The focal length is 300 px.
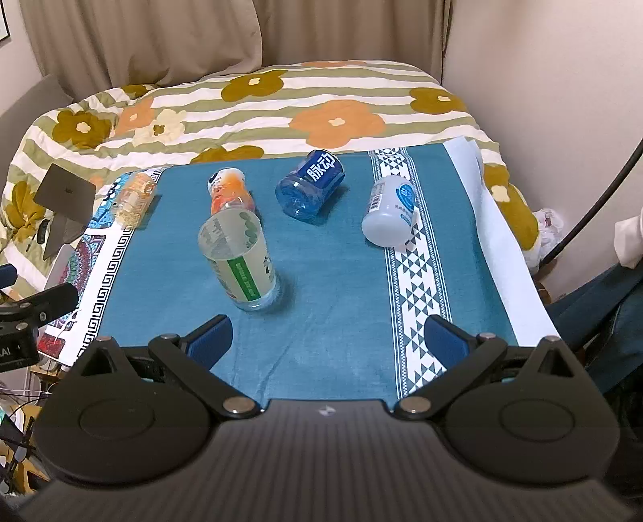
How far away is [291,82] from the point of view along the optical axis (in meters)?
1.033

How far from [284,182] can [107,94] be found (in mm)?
1515

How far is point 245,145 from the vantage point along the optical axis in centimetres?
83.9

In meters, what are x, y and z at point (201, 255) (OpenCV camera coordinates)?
(-0.169, 0.012, 0.385)

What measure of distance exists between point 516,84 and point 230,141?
0.959 m

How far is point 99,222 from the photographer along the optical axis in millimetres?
437

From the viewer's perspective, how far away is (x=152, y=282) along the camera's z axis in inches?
14.26

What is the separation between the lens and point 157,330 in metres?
0.320

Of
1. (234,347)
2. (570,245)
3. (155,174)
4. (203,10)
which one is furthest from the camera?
(203,10)

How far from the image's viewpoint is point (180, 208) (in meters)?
0.442

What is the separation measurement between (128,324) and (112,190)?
317mm

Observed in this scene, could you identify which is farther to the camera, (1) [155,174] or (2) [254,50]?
(2) [254,50]

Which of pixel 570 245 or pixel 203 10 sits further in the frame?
pixel 203 10

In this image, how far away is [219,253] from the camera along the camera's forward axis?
0.257m

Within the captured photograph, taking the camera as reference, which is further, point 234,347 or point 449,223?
point 449,223

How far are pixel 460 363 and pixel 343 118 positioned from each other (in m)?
0.922

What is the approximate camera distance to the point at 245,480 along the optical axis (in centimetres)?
3.6

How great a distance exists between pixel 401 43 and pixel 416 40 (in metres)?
0.083

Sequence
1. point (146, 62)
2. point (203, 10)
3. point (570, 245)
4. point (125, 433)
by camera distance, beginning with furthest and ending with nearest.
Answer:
1. point (146, 62)
2. point (203, 10)
3. point (570, 245)
4. point (125, 433)

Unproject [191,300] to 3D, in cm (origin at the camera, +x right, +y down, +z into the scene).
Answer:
(-16.7, 6.7, 34.5)

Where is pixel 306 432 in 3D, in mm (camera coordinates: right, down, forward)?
(-4, 35, 49)

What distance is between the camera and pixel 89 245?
0.407 m

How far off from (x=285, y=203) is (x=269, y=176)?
97 mm
